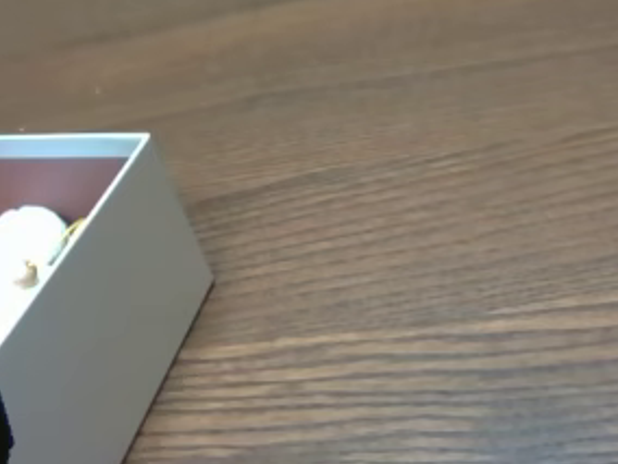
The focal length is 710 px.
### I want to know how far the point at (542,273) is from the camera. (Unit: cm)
I'd estimate 32.0cm.

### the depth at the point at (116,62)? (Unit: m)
0.592m or so.

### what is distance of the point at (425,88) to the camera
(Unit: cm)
Roughly 45.4cm.

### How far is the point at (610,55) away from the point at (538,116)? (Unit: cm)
They're about 8.0cm apart.

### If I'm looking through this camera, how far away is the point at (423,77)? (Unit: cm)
46.7cm, roughly.

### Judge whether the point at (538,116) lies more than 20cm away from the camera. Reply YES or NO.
YES

